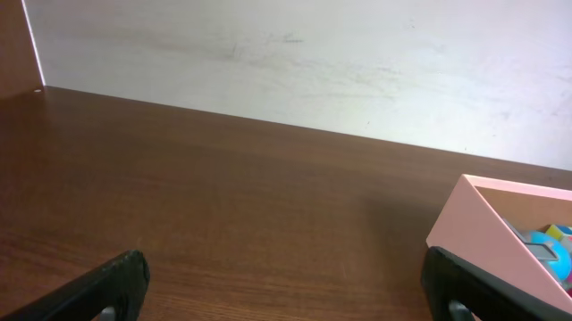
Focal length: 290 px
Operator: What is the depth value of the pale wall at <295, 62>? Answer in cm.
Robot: 56.4cm
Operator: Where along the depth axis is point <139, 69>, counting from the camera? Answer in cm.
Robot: 59.5cm
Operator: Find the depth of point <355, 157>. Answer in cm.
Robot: 54.0cm
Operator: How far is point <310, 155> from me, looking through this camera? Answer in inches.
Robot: 20.5in
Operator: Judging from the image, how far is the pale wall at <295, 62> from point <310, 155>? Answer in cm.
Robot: 18.8cm
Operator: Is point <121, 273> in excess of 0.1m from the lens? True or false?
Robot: false
